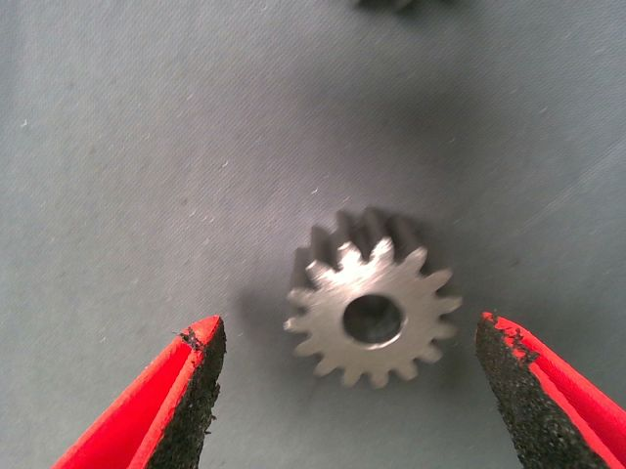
| measured depth of the smaller gear located at x=374, y=302 | 4 inches |
| more remote of pixel x=90, y=18 and pixel x=196, y=260 | pixel x=196, y=260 |
| pixel x=21, y=49 distance from viewpoint | 4 inches |
| pixel x=34, y=57 z distance from camera | 4 inches |
| depth to pixel x=335, y=170 | 4 inches |
| pixel x=240, y=43 depth (from camera) | 4 inches |
